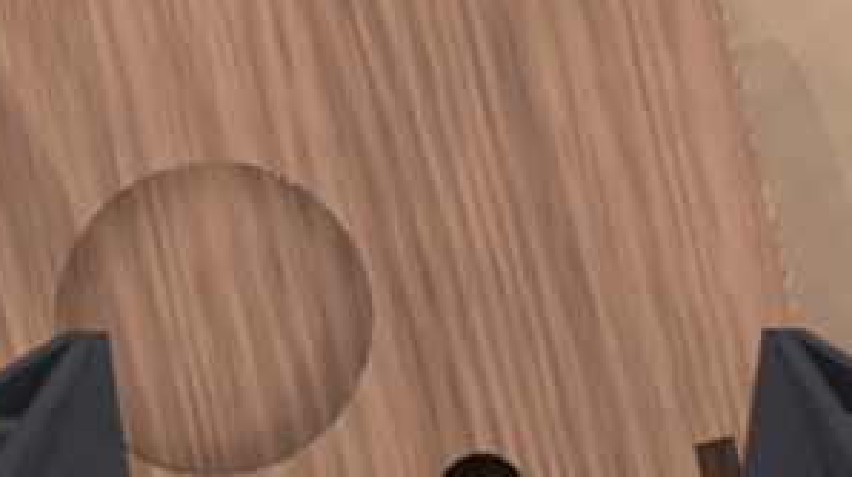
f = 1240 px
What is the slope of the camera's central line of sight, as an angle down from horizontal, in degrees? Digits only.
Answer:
88
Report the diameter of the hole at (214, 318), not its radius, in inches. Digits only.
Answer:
1.6
